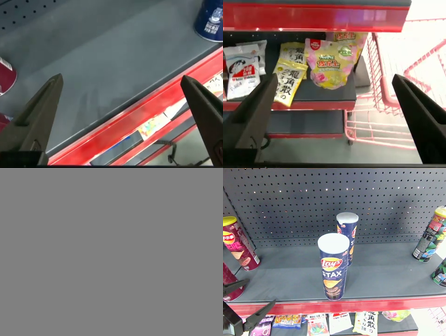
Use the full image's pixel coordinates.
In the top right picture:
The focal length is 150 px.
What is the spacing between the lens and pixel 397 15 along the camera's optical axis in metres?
0.249

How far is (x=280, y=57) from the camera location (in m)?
0.633

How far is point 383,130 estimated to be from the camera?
1042 mm

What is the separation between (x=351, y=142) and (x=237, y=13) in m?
0.903

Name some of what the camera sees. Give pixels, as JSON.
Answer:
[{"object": "pink wire cart", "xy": [384, 97]}]

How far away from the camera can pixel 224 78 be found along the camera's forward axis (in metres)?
0.552

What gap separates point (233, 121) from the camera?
0.071 m

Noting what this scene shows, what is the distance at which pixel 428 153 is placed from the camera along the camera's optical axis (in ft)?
0.279

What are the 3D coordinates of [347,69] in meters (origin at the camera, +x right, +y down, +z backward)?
(0.045, -0.050, -0.540)

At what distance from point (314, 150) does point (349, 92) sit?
54.5cm

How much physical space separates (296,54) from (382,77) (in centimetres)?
38.2

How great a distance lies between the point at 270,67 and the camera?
0.627 meters

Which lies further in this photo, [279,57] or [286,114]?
[286,114]

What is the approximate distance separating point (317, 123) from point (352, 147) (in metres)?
0.278

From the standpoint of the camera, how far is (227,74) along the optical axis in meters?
0.559

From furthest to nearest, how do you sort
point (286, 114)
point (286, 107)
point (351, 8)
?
point (286, 114)
point (286, 107)
point (351, 8)

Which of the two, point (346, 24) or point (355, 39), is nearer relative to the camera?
point (346, 24)

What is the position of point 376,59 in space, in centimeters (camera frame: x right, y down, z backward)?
(13.6, -8.1, -51.8)
